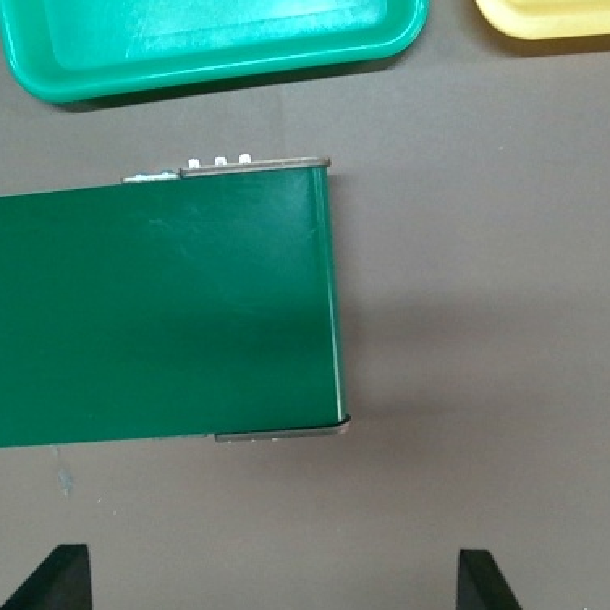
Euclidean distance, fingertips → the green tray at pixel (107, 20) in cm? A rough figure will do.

36 cm.

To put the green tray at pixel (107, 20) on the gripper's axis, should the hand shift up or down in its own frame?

Up.

